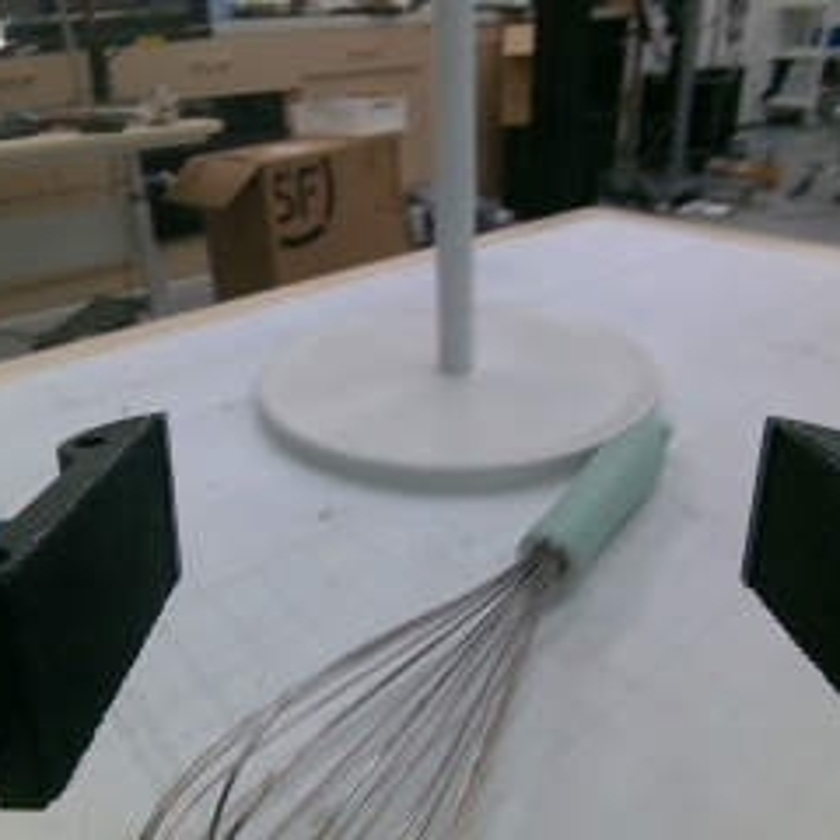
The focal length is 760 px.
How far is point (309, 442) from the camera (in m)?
0.347
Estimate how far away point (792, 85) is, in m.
4.804
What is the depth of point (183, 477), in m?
0.345
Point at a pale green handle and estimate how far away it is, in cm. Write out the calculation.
Pixel: (614, 484)
Edge pixels: (578, 473), (629, 516)
Span in the image = √((629 - 578)² + (516 - 473)²) = 67 px
Physical span ≈ 2.5 cm
Depth = focal length · physical span / span in the image = 760 · 2.5 / 67 = 28.4 cm
